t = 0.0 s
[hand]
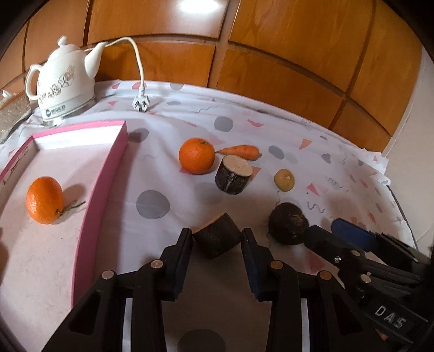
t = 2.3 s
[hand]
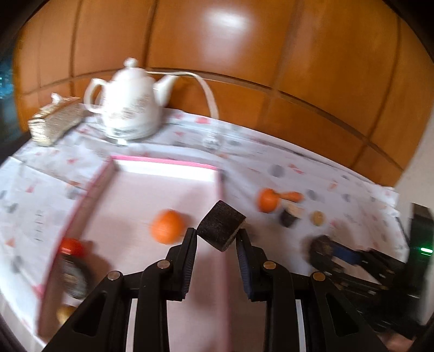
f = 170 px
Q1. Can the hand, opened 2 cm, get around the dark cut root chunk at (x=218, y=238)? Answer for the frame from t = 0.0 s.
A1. No.

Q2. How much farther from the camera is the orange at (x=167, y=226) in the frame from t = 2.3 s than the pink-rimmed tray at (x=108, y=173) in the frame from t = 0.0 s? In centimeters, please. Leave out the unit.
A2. 3.9

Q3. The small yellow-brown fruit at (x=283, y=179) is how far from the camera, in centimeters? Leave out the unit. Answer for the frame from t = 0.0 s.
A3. 19.3

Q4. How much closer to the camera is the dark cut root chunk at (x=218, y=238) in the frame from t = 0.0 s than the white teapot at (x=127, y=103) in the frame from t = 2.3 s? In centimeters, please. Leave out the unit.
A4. 17.3

